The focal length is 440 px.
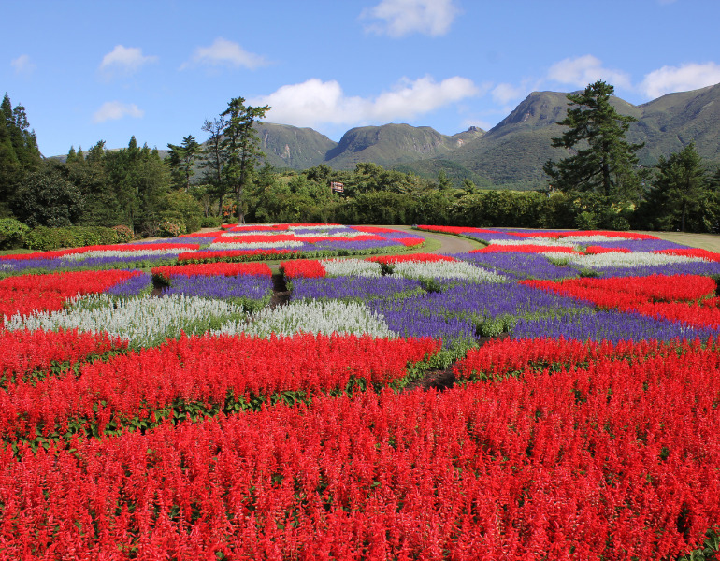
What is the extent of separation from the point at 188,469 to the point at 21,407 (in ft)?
7.26

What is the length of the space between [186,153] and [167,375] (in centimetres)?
6895

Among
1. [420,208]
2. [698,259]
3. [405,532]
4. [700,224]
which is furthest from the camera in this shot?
[420,208]

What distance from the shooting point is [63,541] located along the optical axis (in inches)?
93.7

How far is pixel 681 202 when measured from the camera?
3152cm

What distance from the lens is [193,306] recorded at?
9.15 metres

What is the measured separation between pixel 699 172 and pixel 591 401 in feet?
113

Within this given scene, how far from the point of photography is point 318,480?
322cm

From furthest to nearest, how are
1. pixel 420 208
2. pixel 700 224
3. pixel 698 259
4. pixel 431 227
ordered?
pixel 420 208, pixel 431 227, pixel 700 224, pixel 698 259

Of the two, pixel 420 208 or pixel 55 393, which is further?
pixel 420 208

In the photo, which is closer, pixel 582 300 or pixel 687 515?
pixel 687 515

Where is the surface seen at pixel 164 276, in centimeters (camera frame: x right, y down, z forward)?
(-606, -13, 1362)

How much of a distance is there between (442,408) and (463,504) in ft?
4.52

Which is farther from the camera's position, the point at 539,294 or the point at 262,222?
the point at 262,222

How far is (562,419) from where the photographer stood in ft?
14.0

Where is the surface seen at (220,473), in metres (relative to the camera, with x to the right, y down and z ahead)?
(-1.02, 1.41, 3.21)

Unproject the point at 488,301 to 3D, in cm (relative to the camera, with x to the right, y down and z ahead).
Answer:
(294, 48, 1005)

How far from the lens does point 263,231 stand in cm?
3616

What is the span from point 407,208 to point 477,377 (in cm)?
5019

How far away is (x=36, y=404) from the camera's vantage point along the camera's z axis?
4250 mm

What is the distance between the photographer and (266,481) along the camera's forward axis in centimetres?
323

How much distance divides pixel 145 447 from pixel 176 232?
35203mm

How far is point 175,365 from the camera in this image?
5.31m
